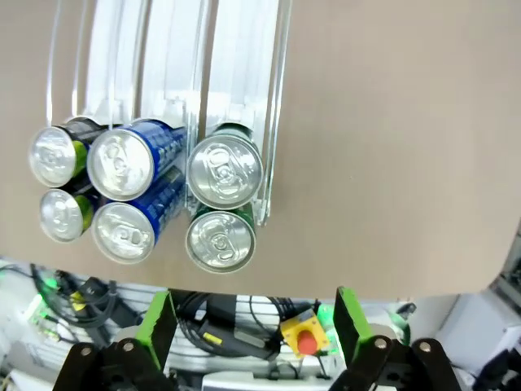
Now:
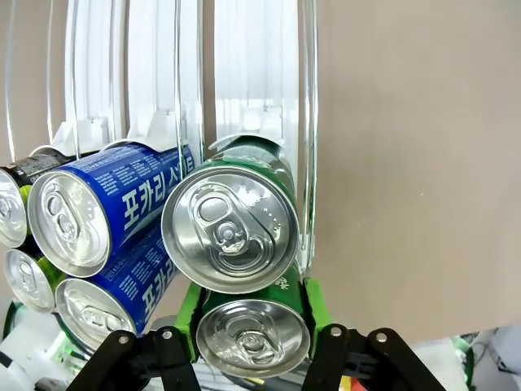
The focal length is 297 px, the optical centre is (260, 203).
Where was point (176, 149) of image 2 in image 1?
[182, 127]
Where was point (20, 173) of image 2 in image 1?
[71, 131]
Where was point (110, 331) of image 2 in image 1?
[132, 243]
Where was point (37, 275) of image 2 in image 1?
[71, 210]
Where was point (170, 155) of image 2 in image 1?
[177, 132]
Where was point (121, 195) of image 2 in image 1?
[158, 149]
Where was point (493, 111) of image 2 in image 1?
[417, 120]
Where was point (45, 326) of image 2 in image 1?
[23, 289]
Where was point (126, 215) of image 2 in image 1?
[159, 162]
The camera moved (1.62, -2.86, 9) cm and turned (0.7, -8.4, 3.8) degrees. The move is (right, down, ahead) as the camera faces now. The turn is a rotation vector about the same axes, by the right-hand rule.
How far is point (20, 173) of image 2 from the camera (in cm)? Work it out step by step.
In image 1: (71, 131)
Lens distortion: too large to triangulate
Estimated depth ≈ 13.6 cm
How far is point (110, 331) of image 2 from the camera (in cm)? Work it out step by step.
In image 1: (132, 243)
Lens distortion: too large to triangulate
Estimated depth ≈ 13.2 cm
